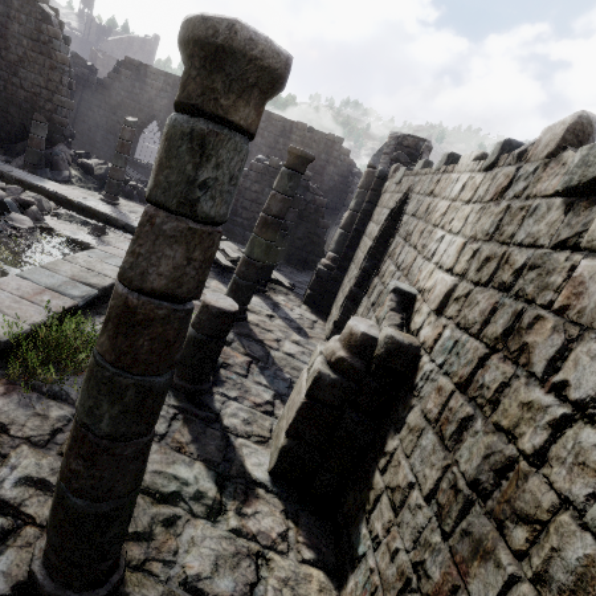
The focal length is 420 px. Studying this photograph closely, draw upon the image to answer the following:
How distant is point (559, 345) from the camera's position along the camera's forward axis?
2.75 m

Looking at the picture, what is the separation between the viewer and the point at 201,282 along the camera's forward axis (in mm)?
2554

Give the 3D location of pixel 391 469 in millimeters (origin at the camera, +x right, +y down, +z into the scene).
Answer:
(874, 1656, 4177)

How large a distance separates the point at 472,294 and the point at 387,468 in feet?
6.11

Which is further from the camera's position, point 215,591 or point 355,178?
point 355,178

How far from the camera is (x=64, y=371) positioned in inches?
211

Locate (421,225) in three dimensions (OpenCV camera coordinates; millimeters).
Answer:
(1926, -1148, 7079)

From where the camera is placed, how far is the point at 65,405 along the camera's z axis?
16.1 feet

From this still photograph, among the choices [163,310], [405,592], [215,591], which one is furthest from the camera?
[215,591]

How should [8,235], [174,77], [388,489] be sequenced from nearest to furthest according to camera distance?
[388,489], [8,235], [174,77]

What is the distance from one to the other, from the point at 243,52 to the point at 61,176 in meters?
17.6

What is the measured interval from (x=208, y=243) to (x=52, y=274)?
6201 mm

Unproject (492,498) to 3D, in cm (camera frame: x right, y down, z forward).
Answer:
(118, 124, 275)

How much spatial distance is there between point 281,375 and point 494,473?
5624mm

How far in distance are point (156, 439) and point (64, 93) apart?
19.1 meters

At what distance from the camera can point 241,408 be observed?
6587mm

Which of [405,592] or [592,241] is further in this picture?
[405,592]

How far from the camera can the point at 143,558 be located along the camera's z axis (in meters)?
3.60

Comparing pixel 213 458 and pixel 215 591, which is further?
pixel 213 458

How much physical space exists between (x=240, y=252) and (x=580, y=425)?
14.1 meters

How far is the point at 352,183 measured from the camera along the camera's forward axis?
1045 inches

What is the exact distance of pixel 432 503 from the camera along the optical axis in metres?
3.31

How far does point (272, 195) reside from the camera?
909 centimetres
